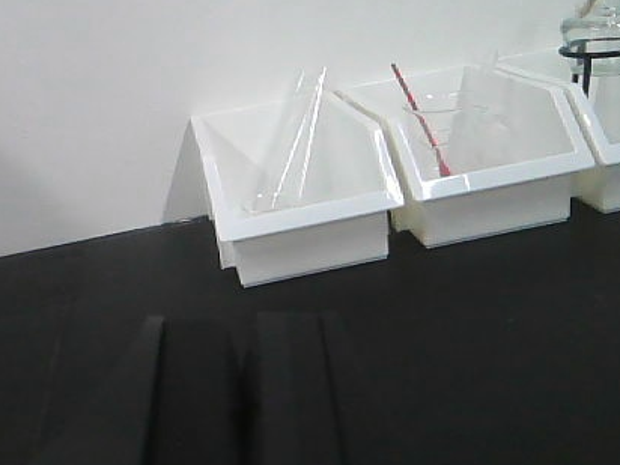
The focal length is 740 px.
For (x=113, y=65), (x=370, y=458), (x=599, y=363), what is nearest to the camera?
(x=370, y=458)

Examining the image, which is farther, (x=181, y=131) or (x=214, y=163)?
(x=181, y=131)

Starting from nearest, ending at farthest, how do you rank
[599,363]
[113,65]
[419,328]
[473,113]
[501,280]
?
1. [599,363]
2. [419,328]
3. [501,280]
4. [113,65]
5. [473,113]

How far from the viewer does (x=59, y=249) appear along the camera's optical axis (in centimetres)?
76.2

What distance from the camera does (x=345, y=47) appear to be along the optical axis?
78.2 cm

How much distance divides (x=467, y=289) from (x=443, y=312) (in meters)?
0.036

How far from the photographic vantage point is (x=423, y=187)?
0.602 meters

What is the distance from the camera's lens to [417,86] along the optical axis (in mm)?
796

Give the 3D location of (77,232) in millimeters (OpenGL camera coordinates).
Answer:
(-247, -1, -777)

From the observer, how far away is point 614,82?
73.5cm

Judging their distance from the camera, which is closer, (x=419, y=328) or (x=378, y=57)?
(x=419, y=328)

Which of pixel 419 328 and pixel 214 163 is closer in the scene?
pixel 419 328

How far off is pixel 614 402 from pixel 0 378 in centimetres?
40.4

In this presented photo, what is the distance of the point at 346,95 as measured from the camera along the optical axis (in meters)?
0.767

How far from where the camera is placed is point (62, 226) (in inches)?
30.39

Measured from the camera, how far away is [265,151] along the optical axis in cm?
78.0

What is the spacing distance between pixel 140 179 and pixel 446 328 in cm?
39.0

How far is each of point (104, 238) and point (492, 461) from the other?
495 mm

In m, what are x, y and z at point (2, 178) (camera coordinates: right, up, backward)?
(-0.317, 0.055, -0.742)

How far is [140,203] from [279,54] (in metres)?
0.216

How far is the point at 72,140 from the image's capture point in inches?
29.37

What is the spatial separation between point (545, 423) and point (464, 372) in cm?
6.1

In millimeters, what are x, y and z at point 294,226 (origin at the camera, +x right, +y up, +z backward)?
(-12, 5, -576)
